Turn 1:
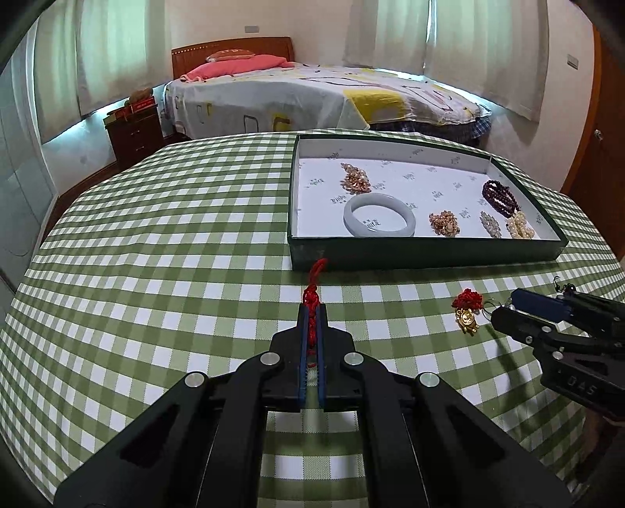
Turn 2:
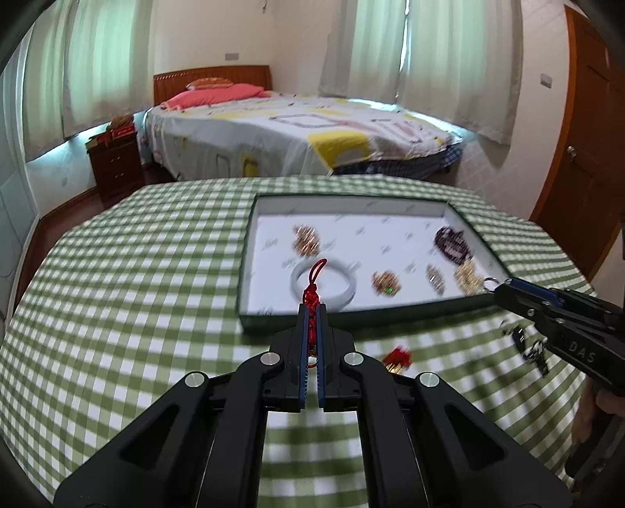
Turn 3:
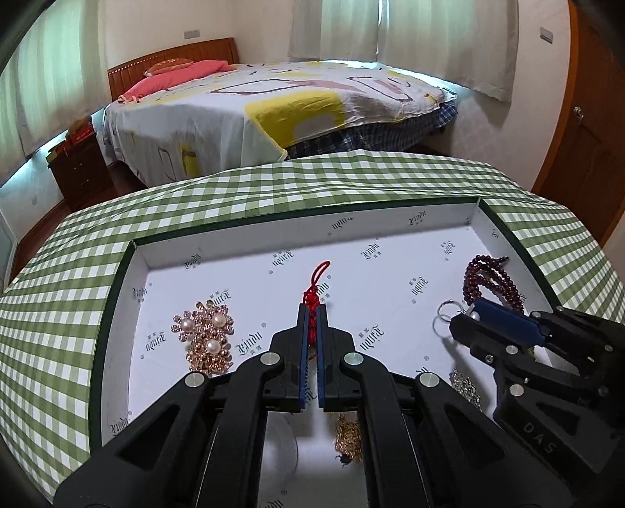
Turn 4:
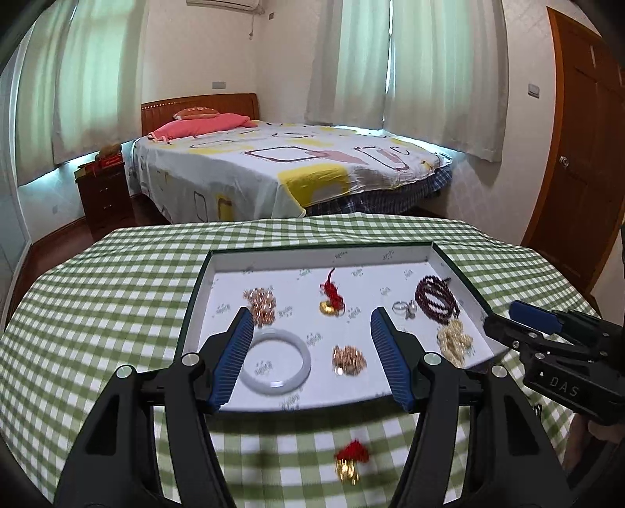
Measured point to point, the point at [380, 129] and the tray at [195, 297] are 187.7 centimeters apart.
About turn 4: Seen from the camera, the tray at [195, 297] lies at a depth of 23.5 centimeters.
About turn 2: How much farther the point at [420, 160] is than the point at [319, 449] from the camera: 83.6 centimeters.
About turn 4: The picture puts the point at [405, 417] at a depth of 16.2 centimeters.
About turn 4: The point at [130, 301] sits 25.1 centimeters from the camera.
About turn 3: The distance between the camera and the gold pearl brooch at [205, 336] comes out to 13.3 centimeters.
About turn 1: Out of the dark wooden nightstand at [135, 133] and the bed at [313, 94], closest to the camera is the bed.
